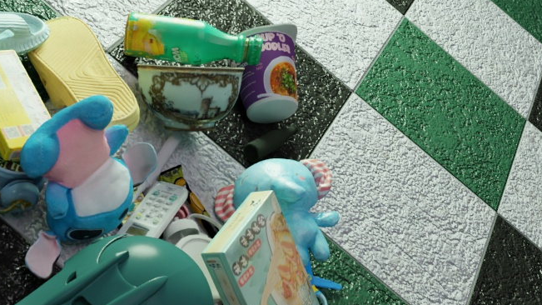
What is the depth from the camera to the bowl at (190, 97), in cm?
112.4
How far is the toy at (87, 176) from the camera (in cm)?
91.7
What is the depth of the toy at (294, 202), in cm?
108.9
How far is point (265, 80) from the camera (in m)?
1.179
